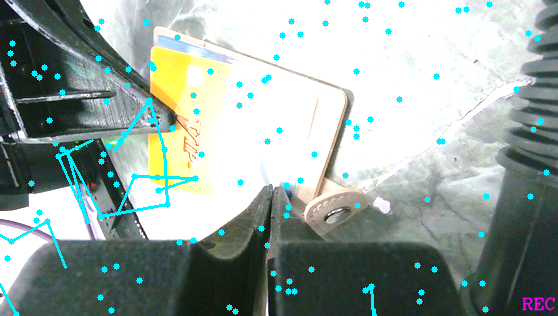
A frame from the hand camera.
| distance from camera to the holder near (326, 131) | 0.126 m |
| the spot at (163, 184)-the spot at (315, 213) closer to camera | the spot at (315, 213) |
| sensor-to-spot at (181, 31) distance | 0.189 m |
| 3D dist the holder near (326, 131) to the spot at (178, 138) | 0.093 m |
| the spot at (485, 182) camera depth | 0.094 m |
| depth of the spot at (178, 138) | 0.171 m |
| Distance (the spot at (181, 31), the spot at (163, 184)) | 0.102 m |
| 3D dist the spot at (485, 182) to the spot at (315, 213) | 0.061 m |
